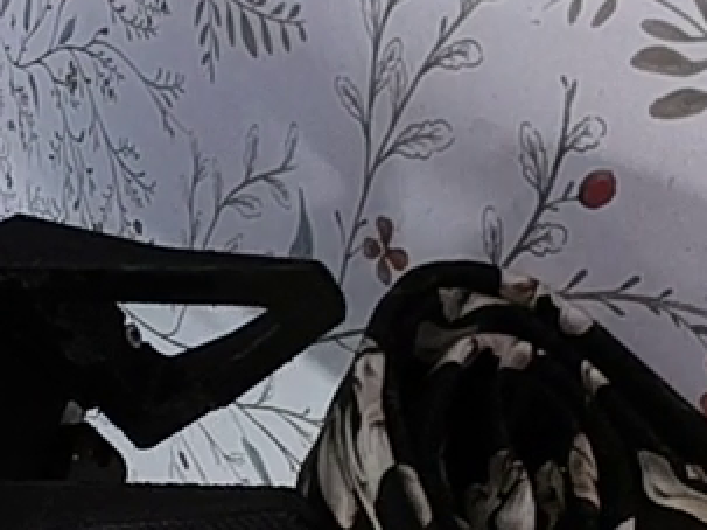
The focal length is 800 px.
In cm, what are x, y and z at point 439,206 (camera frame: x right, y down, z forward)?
(1.7, -1.1, 15.5)

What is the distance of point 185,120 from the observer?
243 millimetres

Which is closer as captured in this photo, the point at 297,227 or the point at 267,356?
the point at 267,356

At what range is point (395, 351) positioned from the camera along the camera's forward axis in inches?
4.67

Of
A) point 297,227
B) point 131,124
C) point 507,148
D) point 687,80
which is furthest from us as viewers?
point 131,124

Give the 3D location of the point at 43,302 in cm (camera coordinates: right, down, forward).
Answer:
(-6.7, 0.8, 16.4)

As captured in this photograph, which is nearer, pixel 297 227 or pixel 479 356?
pixel 479 356

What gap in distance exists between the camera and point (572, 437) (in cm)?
12.1

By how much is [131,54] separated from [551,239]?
19.5 centimetres

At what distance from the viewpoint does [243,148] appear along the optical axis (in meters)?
0.21

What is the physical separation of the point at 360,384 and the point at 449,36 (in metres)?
0.07

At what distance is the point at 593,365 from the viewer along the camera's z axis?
0.408 feet

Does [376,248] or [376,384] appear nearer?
[376,384]

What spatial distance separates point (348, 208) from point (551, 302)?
0.06 meters

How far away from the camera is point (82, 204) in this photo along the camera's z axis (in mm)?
344

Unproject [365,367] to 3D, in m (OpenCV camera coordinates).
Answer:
(0.002, 0.014, 0.112)

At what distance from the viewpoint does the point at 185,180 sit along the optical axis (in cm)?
24.8

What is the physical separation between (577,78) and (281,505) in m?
0.08

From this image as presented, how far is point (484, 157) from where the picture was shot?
0.14 m

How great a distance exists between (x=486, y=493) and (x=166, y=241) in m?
0.18

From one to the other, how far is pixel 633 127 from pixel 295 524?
0.08 meters

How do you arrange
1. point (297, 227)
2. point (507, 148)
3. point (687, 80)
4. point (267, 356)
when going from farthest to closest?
point (297, 227)
point (267, 356)
point (507, 148)
point (687, 80)

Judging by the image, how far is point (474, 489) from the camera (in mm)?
116
